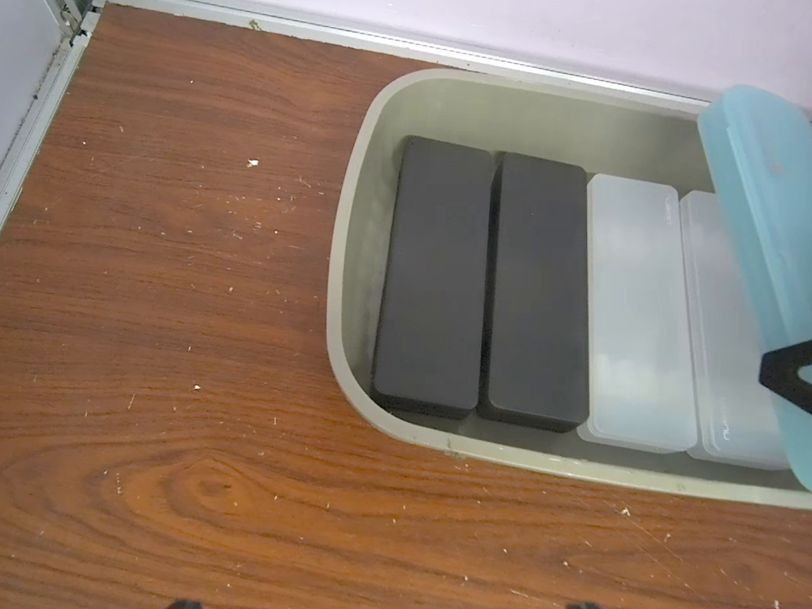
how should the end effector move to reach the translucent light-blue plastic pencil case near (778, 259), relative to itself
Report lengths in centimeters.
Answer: 20.2 to the right / 2.4 up / 15.9 forward
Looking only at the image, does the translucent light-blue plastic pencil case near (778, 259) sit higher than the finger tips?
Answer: yes
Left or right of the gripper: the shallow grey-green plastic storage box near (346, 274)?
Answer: left
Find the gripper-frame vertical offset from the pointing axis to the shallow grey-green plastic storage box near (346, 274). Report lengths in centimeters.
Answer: 0.3 up
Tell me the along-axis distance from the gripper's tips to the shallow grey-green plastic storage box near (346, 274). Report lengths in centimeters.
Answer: 19.9
